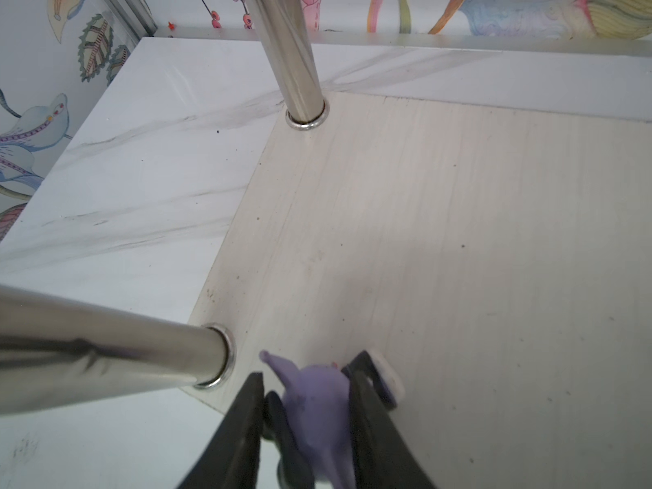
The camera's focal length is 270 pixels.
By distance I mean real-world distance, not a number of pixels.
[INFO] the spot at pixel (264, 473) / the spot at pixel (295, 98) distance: 228 mm
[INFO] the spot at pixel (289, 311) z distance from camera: 147 mm
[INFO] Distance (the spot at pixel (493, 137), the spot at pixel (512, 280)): 78 mm
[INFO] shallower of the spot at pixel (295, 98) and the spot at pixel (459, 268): The spot at pixel (459, 268)
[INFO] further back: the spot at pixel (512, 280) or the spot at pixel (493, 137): The spot at pixel (493, 137)
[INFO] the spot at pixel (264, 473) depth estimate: 182 mm
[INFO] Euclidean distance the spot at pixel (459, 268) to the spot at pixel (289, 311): 89 mm
